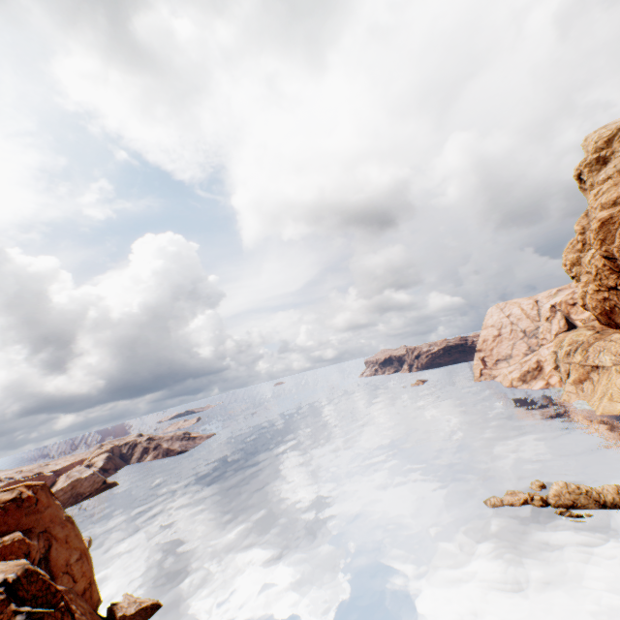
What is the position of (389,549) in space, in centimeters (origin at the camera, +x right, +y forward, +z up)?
(1037, 4022, -3111)

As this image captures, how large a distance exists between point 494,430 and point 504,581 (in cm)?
4442

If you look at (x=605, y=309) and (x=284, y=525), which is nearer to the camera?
(x=605, y=309)

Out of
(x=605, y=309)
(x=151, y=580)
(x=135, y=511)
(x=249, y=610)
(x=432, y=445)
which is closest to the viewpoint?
(x=605, y=309)

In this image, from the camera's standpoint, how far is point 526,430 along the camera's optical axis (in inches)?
2581

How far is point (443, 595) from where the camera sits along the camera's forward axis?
3156 cm

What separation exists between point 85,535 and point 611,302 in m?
103

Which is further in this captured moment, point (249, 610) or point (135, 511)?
point (135, 511)

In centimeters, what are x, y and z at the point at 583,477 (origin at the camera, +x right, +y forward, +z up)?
(3959, 4484, -2417)

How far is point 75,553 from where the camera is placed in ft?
141

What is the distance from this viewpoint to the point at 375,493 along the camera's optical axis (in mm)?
55625

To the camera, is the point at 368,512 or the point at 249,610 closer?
the point at 249,610

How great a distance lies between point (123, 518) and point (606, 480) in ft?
313

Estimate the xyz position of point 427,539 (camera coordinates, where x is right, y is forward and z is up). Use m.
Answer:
(15.32, 40.34, -29.82)

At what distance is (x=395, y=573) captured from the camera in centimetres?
3609

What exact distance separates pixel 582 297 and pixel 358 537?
41.5 metres

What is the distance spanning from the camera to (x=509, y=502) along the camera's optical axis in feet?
141

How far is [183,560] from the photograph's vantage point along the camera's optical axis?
5012 cm

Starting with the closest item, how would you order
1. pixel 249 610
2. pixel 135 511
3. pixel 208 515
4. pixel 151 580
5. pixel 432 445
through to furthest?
pixel 249 610, pixel 151 580, pixel 208 515, pixel 432 445, pixel 135 511

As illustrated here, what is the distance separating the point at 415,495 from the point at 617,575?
26.0m

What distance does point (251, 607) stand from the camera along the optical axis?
1436 inches

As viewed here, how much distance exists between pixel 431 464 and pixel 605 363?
4806 centimetres

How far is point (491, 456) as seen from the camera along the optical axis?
58.1 m
